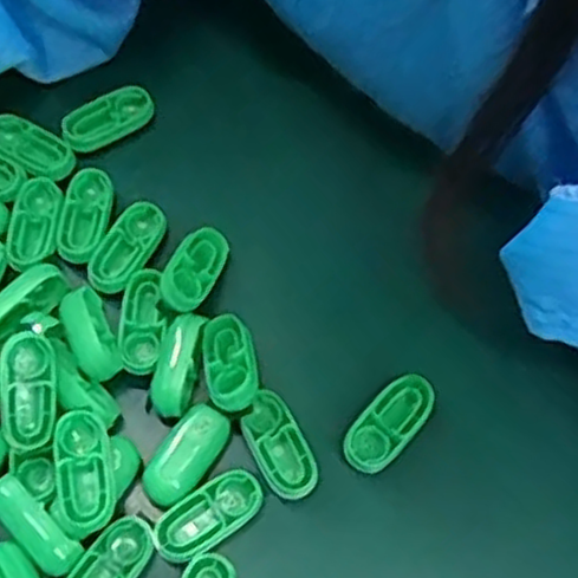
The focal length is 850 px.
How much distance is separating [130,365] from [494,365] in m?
0.118

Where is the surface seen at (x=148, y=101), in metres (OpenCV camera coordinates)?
(-0.052, -0.069, 0.308)

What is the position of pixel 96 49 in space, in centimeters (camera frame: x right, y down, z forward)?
(-7.2, -9.0, 31.2)

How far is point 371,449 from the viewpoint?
0.855 feet

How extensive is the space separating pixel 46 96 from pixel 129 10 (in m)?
0.045

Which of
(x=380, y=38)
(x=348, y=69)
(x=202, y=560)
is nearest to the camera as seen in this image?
(x=202, y=560)

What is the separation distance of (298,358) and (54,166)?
11.0 cm

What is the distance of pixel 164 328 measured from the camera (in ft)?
0.887

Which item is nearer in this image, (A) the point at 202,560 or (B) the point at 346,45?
(A) the point at 202,560

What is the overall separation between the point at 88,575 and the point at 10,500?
1.26 inches

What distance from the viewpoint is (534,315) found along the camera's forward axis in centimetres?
25.1

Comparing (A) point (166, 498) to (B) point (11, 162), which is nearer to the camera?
(A) point (166, 498)

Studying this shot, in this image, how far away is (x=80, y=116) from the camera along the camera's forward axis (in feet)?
0.989

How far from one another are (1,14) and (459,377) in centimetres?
19.5

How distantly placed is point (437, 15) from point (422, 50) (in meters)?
0.018

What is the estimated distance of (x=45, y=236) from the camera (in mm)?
283

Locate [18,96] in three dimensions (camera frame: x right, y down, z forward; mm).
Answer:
(-101, -72, 312)

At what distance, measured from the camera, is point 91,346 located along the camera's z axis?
0.262 meters

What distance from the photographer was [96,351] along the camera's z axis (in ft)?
0.858

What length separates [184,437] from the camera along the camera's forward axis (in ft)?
0.834

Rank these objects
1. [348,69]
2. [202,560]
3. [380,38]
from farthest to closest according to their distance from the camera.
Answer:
[348,69] → [380,38] → [202,560]

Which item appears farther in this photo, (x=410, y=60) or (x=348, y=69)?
(x=348, y=69)

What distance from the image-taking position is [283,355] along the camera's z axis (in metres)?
0.300
